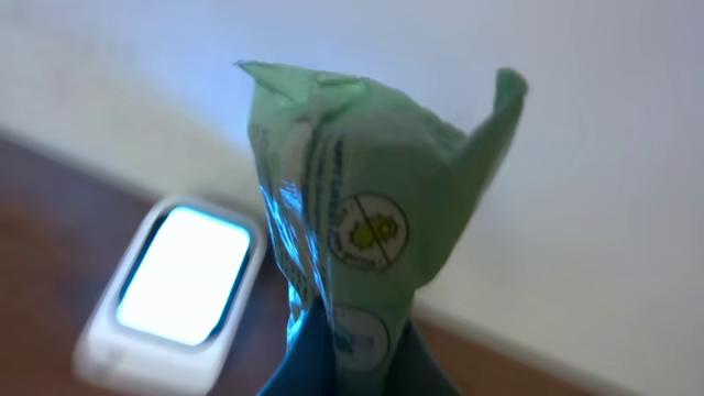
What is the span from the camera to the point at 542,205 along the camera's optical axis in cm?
26.4

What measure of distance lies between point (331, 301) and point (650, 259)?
324 mm

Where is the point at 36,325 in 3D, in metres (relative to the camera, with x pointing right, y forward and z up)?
(-0.234, 0.265, -0.096)

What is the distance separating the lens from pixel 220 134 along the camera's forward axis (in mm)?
263

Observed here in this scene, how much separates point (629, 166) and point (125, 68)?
349 mm

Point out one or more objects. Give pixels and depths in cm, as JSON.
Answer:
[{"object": "brown table", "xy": [44, 220], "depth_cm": 30.7}, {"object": "white scanner", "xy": [183, 292], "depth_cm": 24.6}, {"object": "green packet", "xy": [358, 220], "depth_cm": 6.5}]

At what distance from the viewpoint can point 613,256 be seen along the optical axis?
284 millimetres

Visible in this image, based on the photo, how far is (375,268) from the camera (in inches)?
2.63

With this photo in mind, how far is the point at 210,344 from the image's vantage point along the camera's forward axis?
24.1 cm

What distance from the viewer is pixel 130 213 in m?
0.339

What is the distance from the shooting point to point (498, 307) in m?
0.362

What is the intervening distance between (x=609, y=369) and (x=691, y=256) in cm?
20.9

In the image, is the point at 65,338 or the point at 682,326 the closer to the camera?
the point at 65,338

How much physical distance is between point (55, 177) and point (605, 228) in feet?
1.561

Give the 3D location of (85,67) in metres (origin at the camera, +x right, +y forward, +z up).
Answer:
(-0.181, 0.243, 0.088)

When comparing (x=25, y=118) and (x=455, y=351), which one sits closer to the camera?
(x=25, y=118)

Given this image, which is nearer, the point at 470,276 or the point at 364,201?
the point at 364,201

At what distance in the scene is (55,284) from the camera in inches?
11.17
